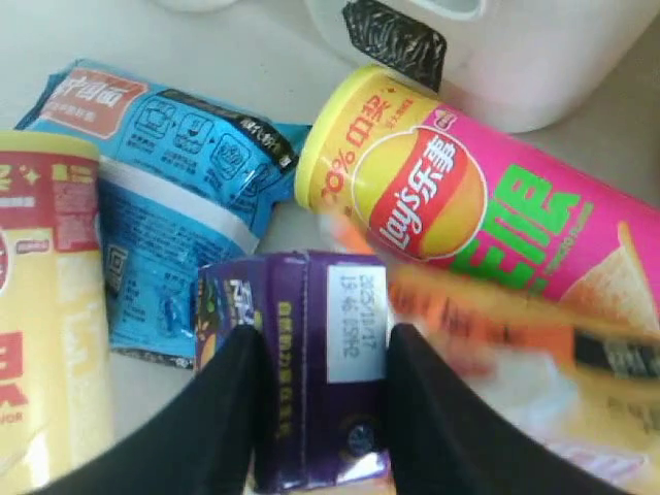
Along the camera's viewing axis, the pink chip can near [485, 217] is 17.7 centimeters out.
Seen from the camera, the surface at [90, 472] lies at a depth of 6.2 centimeters.
Of the dark purple drink carton near [310, 361] and the surface at [489, 211], the one farther from the camera is the surface at [489, 211].
Looking through the camera, the surface at [186, 372] is about 25.1 centimeters away.
The photo places the surface at [488, 316] at a depth of 16.2 centimeters.
Of the surface at [452, 235] and the surface at [89, 156], the one with the larger depth is the surface at [89, 156].
Along the camera's viewing axis, the surface at [626, 468] is 12.9 centimeters out.
